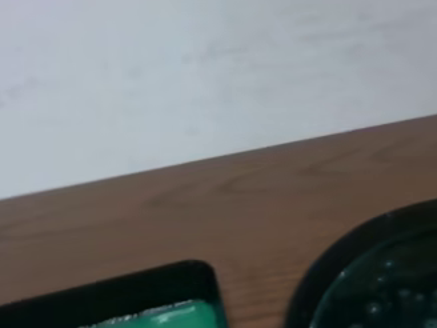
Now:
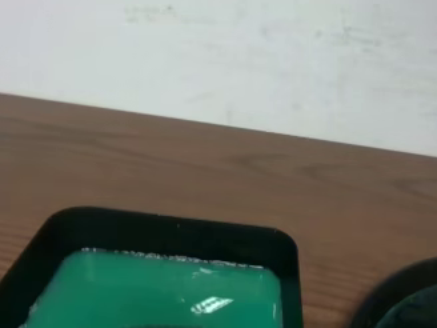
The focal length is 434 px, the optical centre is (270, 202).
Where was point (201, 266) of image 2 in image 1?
[132, 321]
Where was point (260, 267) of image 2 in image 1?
[190, 300]
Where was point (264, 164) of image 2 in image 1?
[177, 198]
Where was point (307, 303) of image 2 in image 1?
[244, 319]
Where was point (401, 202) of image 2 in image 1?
[315, 186]
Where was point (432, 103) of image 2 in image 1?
[315, 85]
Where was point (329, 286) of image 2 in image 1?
[263, 293]
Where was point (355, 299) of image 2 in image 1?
[290, 297]
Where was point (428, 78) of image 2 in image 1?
[302, 64]
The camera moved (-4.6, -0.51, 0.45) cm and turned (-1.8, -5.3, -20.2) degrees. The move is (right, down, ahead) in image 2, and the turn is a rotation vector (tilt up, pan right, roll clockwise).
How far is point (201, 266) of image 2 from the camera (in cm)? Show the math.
In image 1: (132, 321)
Lens distortion: small
Corrected for the turn = (132, 321) rotated by (1.8, 5.3, 20.2) degrees = (146, 258)
Parallax in x = 146 − 201 = -55 px
Pixels from centre = 146 − 270 = -124 px
Depth = (focal length × move right − pixels from centre × move ahead) ÷ parallax = (434 × (-4.6) − (-124) × 0.45) ÷ (-55) = (-1996.4 − (-55.8)) ÷ (-55) = -1940.6 ÷ (-55) = 35.3 cm
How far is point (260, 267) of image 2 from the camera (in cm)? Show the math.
In image 1: (190, 300)
Lens distortion: small
Corrected for the turn = (190, 300) rotated by (1.8, 5.3, 20.2) degrees = (205, 259)
Parallax in x = 205 − 260 = -55 px
Pixels from centre = 205 − 270 = -65 px
Depth = (focal length × move right − pixels from centre × move ahead) ÷ parallax = (434 × (-4.6) − (-65) × 0.45) ÷ (-55) = (-1996.4 − (-29.25)) ÷ (-55) = -1967.15 ÷ (-55) = 35.8 cm
